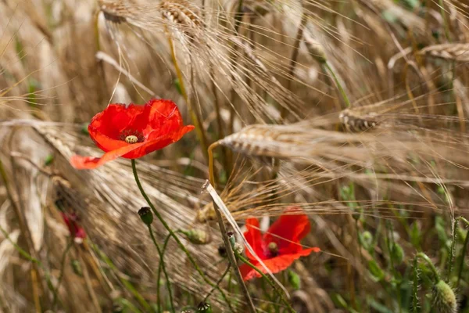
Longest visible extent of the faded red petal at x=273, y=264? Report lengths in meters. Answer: 0.051 meters.
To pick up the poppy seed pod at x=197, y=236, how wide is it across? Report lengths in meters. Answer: 0.009 meters.
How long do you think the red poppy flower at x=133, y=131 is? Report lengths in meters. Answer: 0.074 meters.
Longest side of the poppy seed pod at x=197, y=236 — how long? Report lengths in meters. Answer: 0.018 meters.
